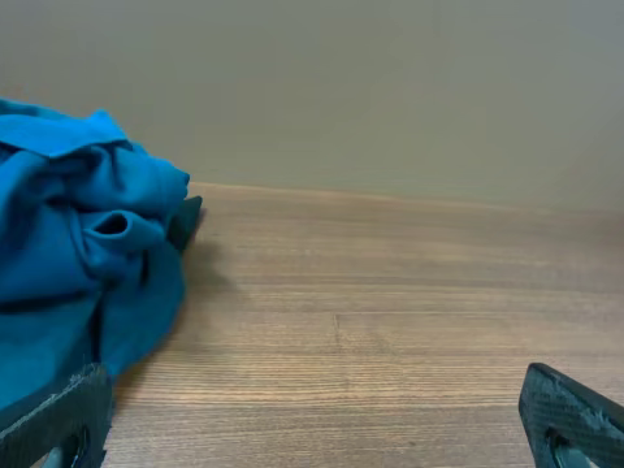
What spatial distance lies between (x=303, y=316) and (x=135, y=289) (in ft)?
0.468

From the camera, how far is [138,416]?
276 millimetres

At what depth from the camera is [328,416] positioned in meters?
0.293

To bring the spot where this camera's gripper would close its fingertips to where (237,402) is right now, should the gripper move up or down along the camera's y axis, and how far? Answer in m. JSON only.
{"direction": "down", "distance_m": 0.083}

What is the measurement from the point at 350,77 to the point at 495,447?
0.450 metres

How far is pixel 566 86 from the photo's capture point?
58.0 cm

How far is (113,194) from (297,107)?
0.324m

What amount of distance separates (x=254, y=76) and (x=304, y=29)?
8.6 cm

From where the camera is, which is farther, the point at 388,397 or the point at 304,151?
the point at 304,151

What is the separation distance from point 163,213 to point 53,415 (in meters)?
0.271

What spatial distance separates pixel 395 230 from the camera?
54.6 cm

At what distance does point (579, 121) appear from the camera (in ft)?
1.997

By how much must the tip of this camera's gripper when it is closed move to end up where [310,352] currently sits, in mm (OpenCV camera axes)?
(-2, 63, 248)

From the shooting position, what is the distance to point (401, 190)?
0.648m

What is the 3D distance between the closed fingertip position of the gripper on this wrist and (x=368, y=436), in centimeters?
21.6

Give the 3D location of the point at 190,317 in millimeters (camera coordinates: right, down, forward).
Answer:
(-104, 72, 362)

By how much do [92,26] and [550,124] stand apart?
624 millimetres

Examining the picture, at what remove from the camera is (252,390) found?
0.999 feet

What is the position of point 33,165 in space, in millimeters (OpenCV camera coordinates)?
(-167, -41, 254)

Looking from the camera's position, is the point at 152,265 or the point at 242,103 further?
the point at 242,103

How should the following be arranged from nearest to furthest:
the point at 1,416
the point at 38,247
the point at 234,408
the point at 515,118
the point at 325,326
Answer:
the point at 1,416, the point at 38,247, the point at 234,408, the point at 325,326, the point at 515,118

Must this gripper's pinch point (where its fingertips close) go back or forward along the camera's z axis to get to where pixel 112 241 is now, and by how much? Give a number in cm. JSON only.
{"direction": "forward", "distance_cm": 17.7}

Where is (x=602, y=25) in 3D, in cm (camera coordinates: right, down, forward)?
(38.0, -27.3, 54.0)

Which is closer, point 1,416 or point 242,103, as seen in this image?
point 1,416

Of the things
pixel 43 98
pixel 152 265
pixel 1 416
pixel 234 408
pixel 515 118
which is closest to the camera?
pixel 1 416

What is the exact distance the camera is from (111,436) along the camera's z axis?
262 millimetres

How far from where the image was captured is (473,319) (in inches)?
16.01
